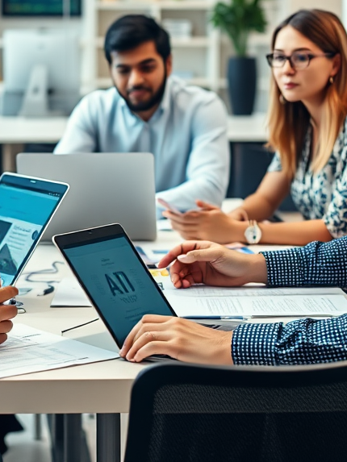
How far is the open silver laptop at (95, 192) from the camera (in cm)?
204.7
